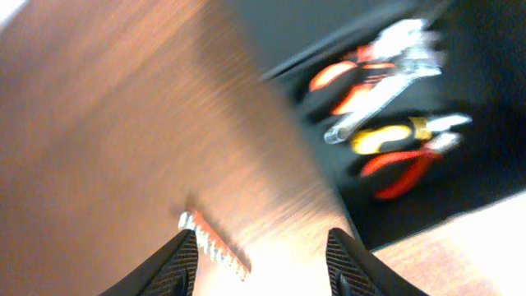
gripper to the screwdriver located at (395, 136): go left or go right?
Answer: Right.
How far does the arm still need to advance before the fingertips are even with the screwdriver located at (395, 136) (centimetres)? Roughly is fine.
Answer: 18 cm.
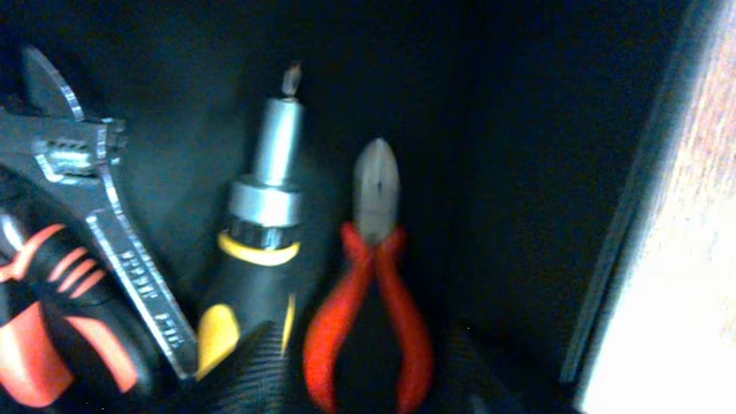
gripper to the screwdriver located at (248, 304): go left or go right?
Answer: Left.
How far does the arm still need to advance before the fingertips are even with the screwdriver located at (248, 304) (centimetres)? Roughly is fine.
Answer: 2 cm.
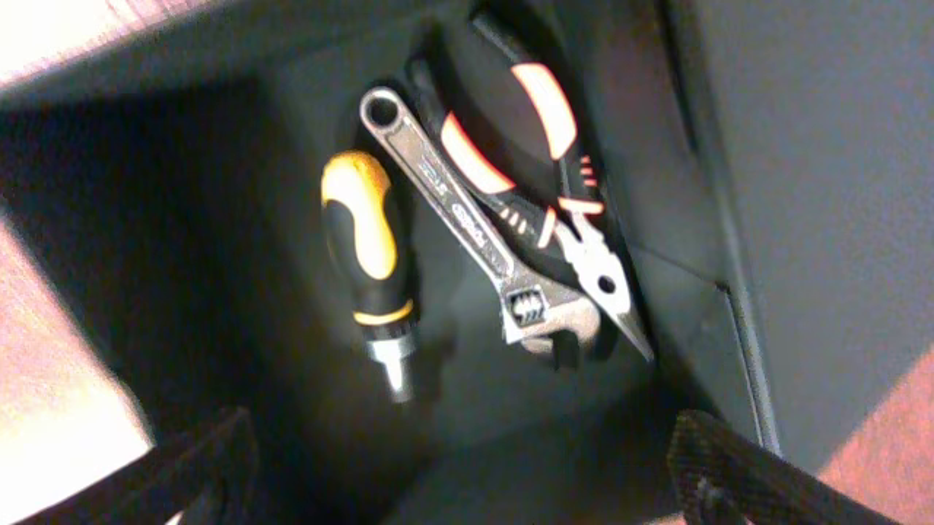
gripper to the screwdriver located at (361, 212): go left or go right?
Answer: Left.
How far does the arm still need to advance before the fingertips are even with the wrench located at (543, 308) (centimetres)? Roughly is fine.
Answer: 11 cm.
